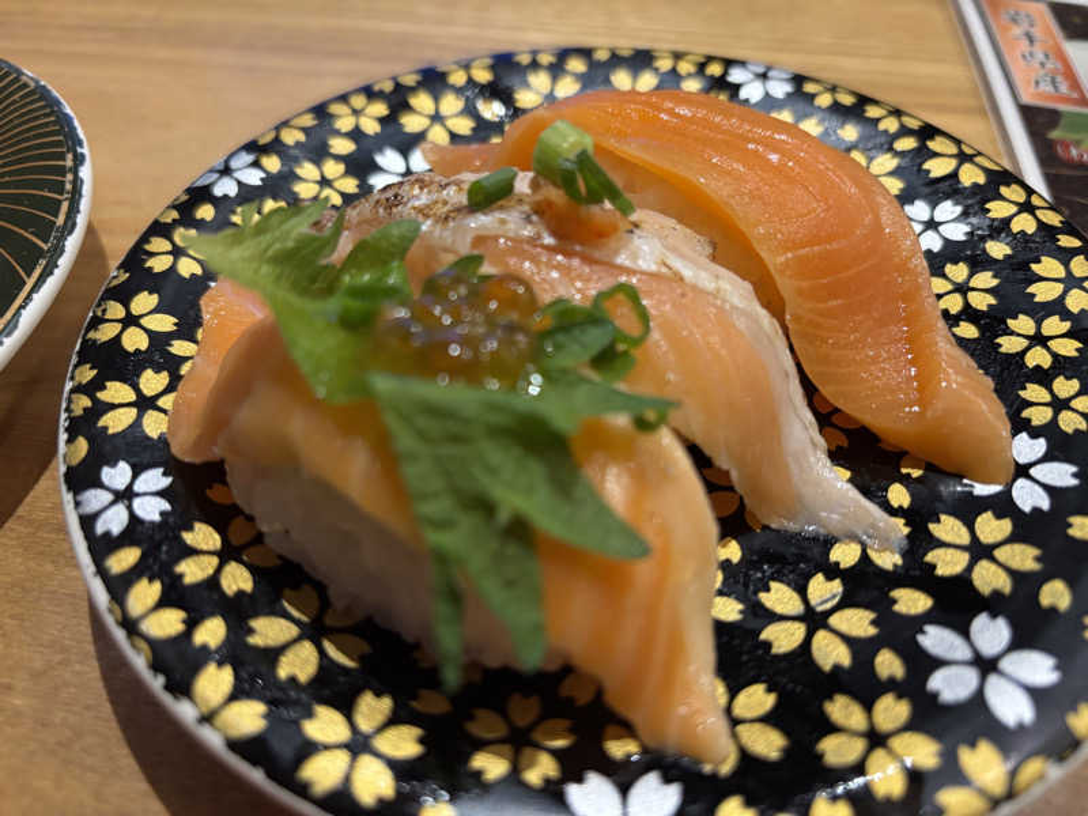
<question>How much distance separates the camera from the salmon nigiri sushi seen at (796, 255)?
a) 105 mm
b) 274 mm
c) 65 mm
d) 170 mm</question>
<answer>d</answer>
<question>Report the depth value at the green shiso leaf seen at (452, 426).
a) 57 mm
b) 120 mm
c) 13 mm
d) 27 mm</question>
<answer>b</answer>
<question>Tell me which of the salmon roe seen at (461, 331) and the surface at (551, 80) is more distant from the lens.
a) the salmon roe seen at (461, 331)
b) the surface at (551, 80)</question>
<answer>b</answer>
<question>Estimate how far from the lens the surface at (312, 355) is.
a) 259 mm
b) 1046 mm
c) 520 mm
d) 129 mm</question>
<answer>d</answer>
